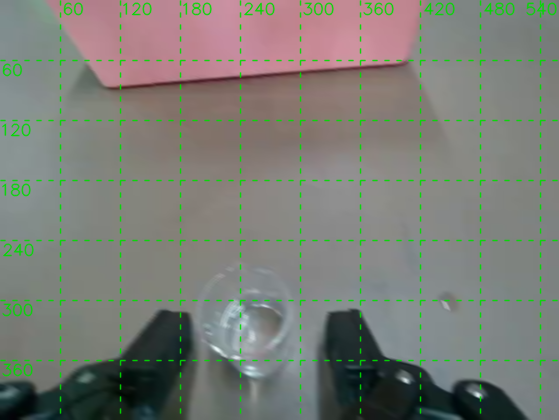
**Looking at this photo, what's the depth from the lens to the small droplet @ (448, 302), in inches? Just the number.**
7.0

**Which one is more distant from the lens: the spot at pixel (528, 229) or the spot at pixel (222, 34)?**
spot at pixel (222, 34)

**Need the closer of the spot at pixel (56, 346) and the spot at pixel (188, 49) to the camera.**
spot at pixel (56, 346)

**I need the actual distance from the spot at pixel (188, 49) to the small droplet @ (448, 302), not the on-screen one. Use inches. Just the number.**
11.2

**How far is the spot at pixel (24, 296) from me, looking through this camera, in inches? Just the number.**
7.9

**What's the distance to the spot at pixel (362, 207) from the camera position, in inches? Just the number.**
8.7

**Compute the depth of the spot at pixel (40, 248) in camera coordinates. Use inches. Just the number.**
8.7

